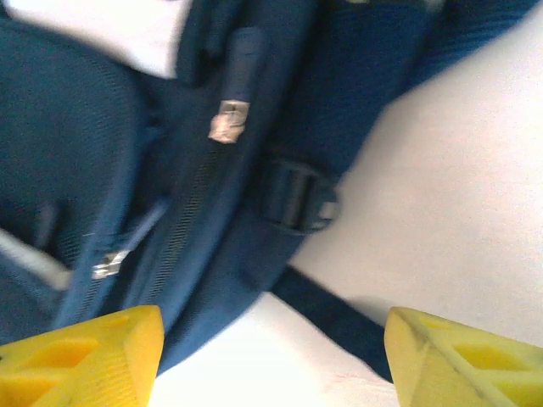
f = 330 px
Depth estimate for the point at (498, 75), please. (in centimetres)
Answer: It's about 16.0 centimetres away.
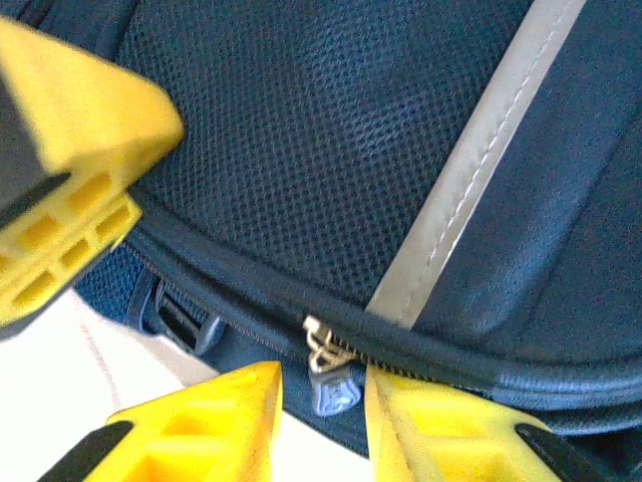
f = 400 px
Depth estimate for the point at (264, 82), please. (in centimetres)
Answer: It's about 10.1 centimetres away.
